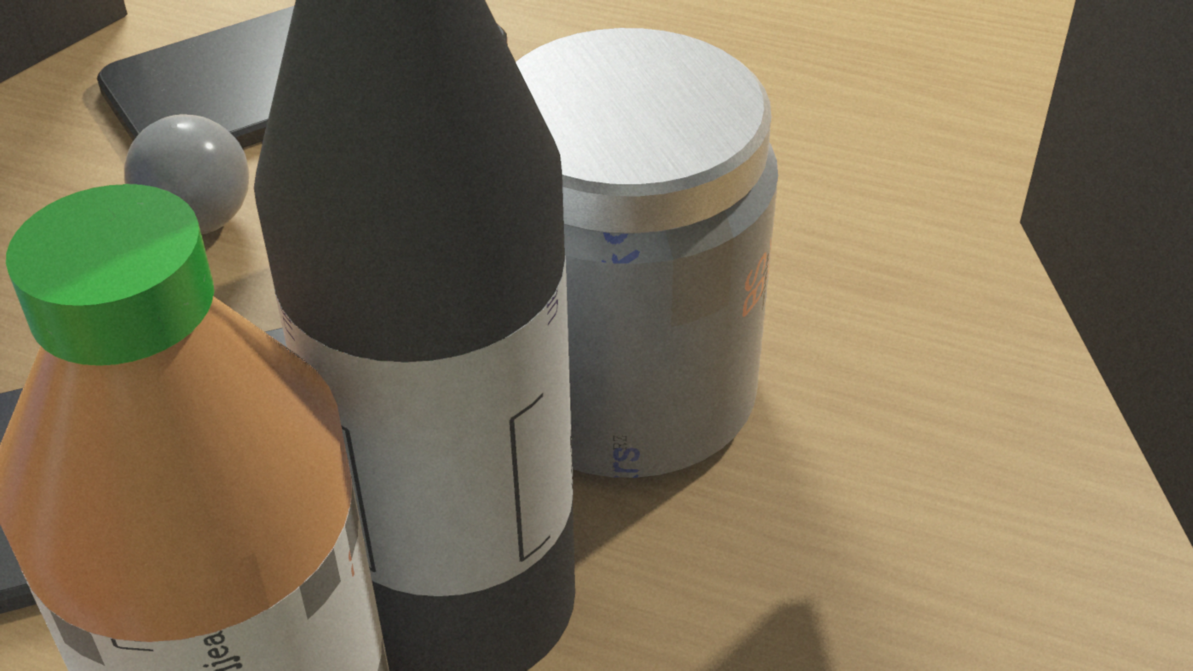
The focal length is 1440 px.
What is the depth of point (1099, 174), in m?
0.312
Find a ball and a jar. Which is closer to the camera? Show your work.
Ball: at (192, 166), depth ≈ 45.6 cm
Jar: at (659, 242), depth ≈ 34.4 cm
Comparison: 34.4 < 45.6
Closer to the camera: jar
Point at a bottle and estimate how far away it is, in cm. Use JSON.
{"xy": [173, 460], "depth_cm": 23.8}
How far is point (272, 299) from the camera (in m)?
0.460
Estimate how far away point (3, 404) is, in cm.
41.7
